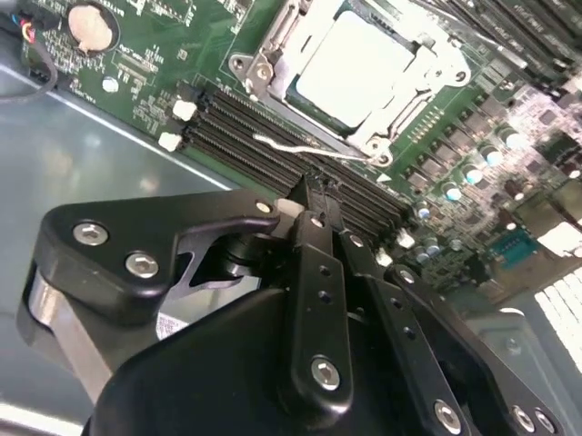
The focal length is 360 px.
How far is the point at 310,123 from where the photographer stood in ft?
0.636

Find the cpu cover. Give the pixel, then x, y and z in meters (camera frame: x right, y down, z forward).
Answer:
[274, 41], at (-0.007, -0.080, 0.165)

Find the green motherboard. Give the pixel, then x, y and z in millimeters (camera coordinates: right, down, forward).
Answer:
(165, 54), at (-62, -80, 178)

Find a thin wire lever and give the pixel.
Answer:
(300, 148)

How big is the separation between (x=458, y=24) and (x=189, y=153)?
0.151 m

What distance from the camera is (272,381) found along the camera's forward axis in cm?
6.4

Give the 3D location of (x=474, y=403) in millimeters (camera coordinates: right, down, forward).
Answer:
(44, 45, 85)

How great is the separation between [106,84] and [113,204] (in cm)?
13.8

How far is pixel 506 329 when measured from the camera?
20.1 centimetres

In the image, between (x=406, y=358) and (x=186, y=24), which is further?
(x=186, y=24)

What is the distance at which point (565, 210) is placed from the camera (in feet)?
0.650

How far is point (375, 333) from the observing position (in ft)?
0.282

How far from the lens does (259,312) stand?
78mm

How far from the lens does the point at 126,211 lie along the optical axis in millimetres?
80

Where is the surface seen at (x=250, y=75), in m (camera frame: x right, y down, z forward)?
(-0.019, -0.069, 0.177)

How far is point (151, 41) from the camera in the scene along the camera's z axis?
17.4 cm

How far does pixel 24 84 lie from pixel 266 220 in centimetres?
16.3

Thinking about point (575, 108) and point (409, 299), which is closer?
point (409, 299)
